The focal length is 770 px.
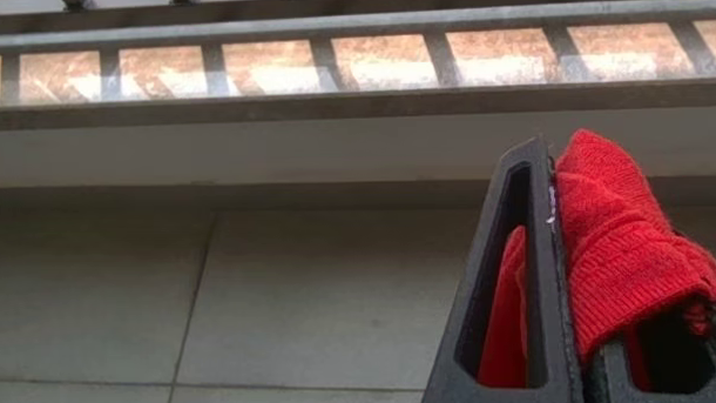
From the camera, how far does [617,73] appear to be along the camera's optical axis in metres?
0.717

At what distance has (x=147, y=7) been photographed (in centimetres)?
87.2

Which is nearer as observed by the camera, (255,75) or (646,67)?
(646,67)

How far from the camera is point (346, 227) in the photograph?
3.448 ft

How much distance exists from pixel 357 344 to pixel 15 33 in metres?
0.538

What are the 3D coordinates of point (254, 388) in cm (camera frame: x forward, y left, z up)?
(98.6, 12.4, -23.2)

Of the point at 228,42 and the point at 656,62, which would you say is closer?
the point at 656,62

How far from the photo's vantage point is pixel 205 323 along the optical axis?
105.0cm

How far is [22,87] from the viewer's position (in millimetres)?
946

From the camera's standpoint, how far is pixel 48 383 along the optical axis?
1.082 metres

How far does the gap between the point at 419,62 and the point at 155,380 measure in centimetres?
54.5

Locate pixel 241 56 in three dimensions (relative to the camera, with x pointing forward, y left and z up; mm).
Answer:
(868, 123, 158)

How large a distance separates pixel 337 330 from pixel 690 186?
476mm

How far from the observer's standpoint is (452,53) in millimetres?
787

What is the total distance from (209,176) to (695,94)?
61.7cm

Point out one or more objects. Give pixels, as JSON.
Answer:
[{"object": "garment", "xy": [615, 254]}]

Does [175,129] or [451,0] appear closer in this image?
[451,0]

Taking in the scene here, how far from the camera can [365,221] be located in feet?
3.431
